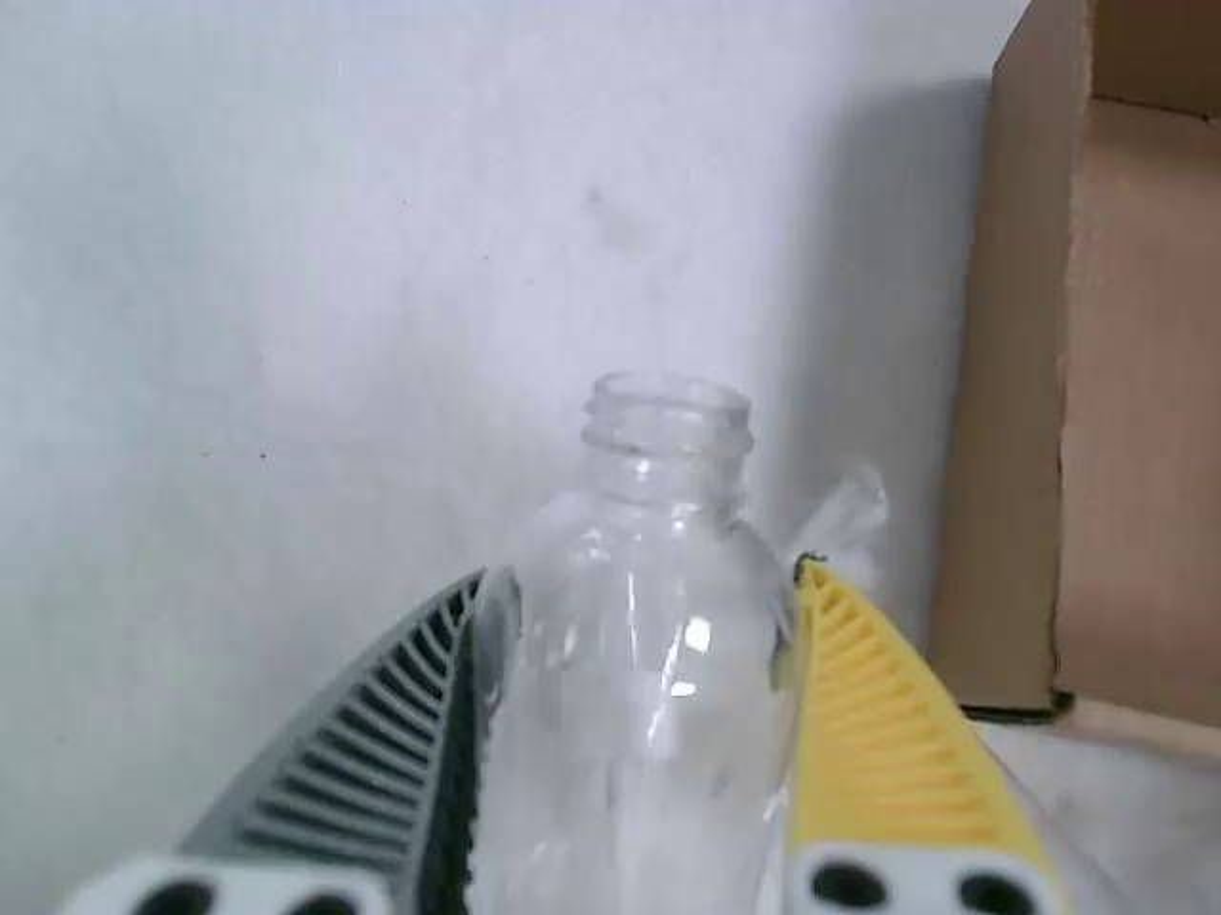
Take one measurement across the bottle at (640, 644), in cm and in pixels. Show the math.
Real size ~ 4.3 cm
Endpoints: (473, 643), (788, 645)
Size in pixels = sqrt((788 - 473)**2 + (645 - 643)**2) = 315 px
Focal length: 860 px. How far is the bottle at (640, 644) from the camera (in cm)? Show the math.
Depth = focal length * real size / size in pixels = 860 * 4.3 / 315 = 11.7 cm
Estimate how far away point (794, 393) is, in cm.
21.0
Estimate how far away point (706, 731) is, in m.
0.116
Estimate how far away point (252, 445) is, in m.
0.211
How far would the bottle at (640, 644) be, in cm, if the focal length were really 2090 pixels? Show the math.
Depth = focal length * real size / size in pixels = 2090 * 4.3 / 315 = 28.5 cm
